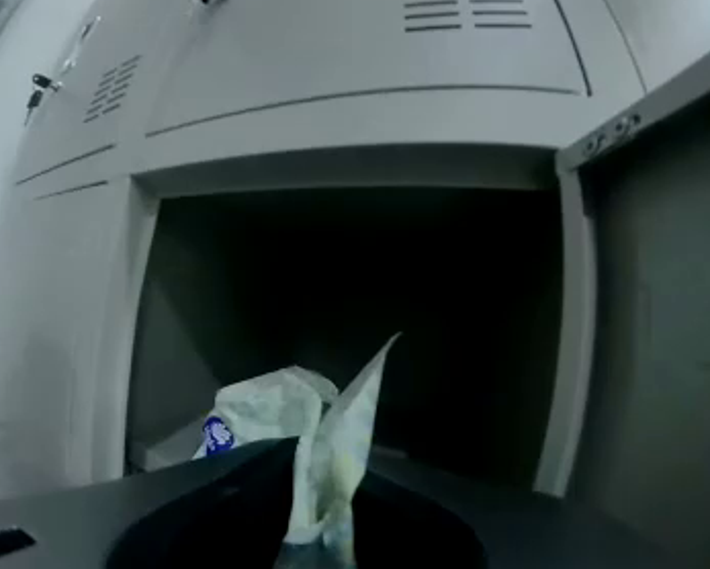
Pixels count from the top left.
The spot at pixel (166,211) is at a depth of 22 cm.
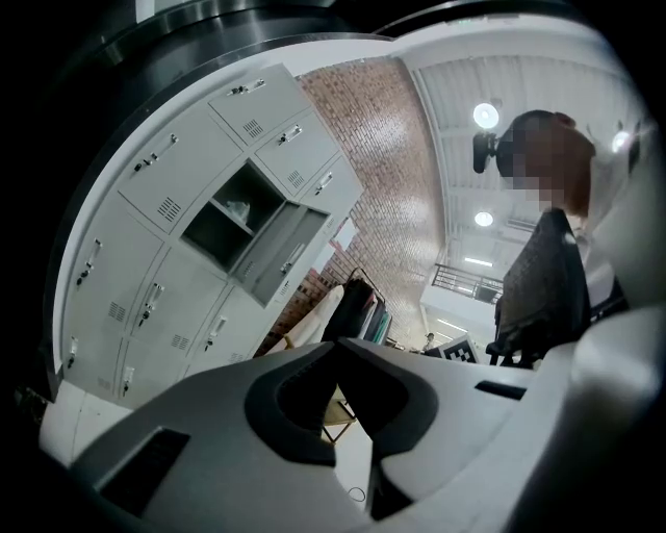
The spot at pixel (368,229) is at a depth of 182 cm.
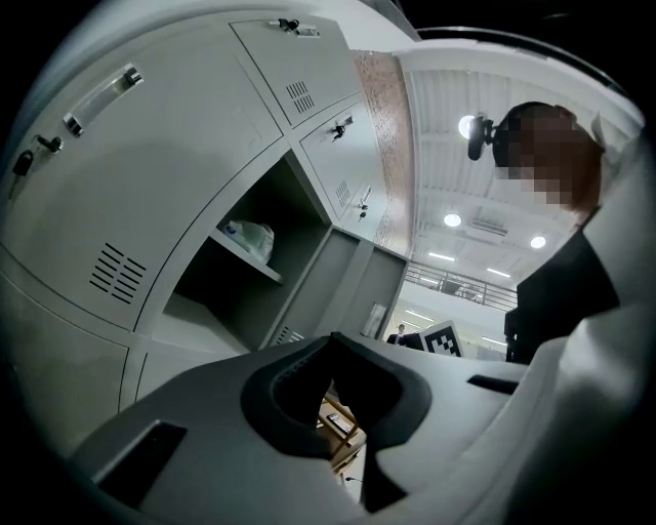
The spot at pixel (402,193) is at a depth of 282 cm.
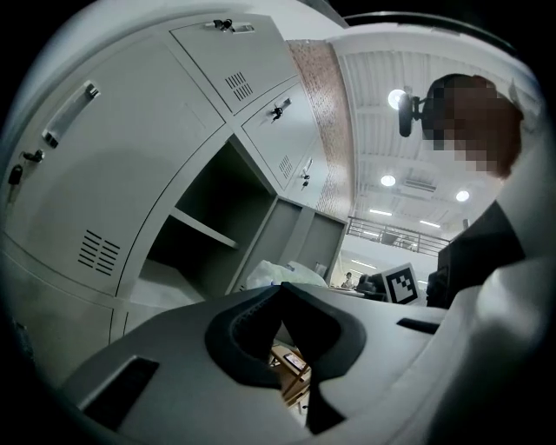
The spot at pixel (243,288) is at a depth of 37 cm.
